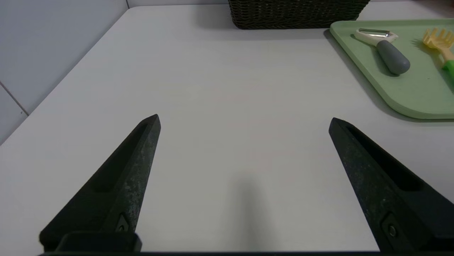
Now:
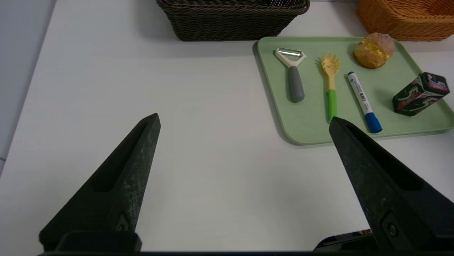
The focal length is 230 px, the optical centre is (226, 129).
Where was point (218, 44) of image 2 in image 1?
[283, 32]
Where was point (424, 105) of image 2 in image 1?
out of view
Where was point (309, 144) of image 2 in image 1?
[437, 120]
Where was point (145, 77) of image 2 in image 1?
[200, 55]
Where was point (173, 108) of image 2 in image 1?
[231, 79]
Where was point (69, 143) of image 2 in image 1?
[104, 105]
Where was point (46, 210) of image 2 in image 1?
[53, 170]
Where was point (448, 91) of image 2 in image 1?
out of view
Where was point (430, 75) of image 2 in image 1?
out of view
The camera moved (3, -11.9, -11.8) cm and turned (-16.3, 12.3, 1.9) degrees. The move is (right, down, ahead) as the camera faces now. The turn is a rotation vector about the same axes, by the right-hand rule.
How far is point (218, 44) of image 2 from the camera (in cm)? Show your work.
In image 1: (283, 32)
Lens distortion: small
Corrected for the turn = (283, 32) rotated by (16.3, -12.3, -1.9) degrees = (233, -55)
Disparity in y = -55 - 44 = -99 px
Pixels from centre = -55 - 129 = -184 px
Depth = (focal length × move down - pixels from centre × move ahead) / disparity = (230 × (-11.9) - (-184) × (-11.8)) / (-99) = (-2737 - 2171.2) / (-99) = -4908.2 / (-99) = 49.6 cm
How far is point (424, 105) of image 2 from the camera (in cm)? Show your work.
In image 1: out of view, so can't triangulate
Depth ≈ 42.3 cm
